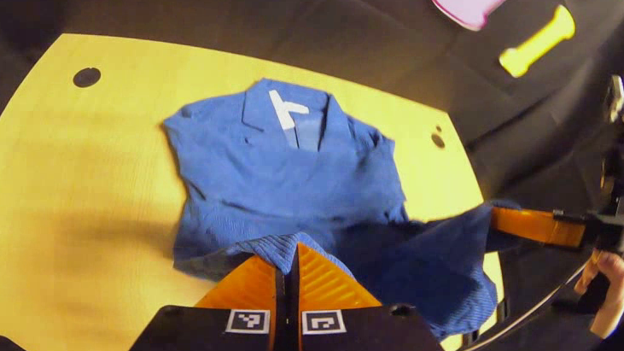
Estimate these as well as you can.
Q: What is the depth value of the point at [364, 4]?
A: About 386 millimeters.
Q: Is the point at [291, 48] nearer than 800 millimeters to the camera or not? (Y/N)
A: Y
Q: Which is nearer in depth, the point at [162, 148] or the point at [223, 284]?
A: The point at [223, 284] is the nearer one.
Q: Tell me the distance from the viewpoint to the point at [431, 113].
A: About 730 millimeters.
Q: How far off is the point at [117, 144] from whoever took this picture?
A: 347 millimeters or so.
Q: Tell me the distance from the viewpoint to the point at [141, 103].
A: Roughly 391 millimeters from the viewpoint.
